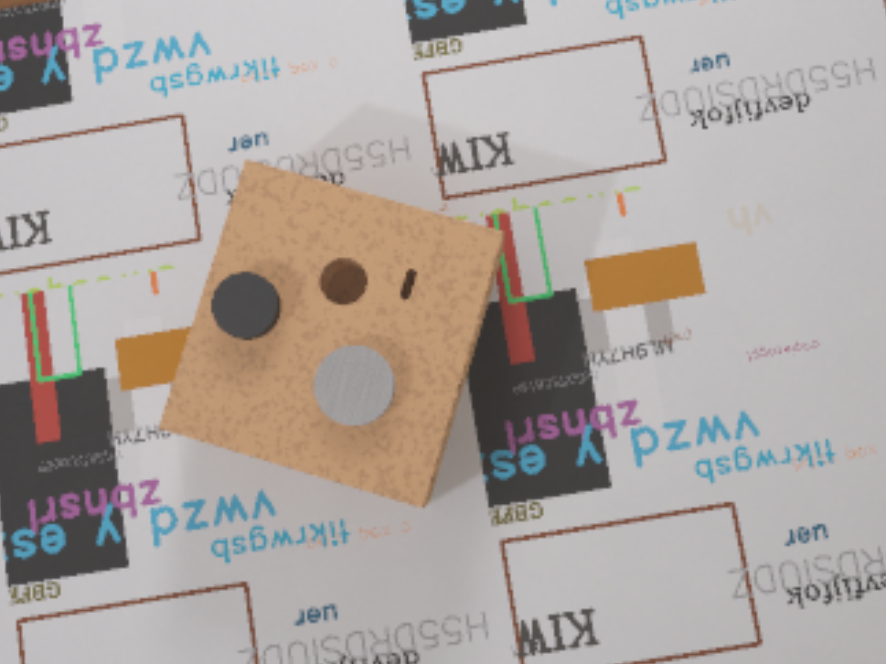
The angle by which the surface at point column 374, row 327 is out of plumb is 90°.
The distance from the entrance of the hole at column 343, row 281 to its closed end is 2.3 centimetres.
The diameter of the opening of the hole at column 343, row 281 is 2.0 centimetres.
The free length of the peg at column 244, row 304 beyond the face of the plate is 0.8 centimetres.
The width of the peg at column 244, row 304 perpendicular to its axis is 2.8 centimetres.
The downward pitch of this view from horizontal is 83°.
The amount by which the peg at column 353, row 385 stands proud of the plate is 0.6 centimetres.
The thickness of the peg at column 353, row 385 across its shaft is 3.3 centimetres.
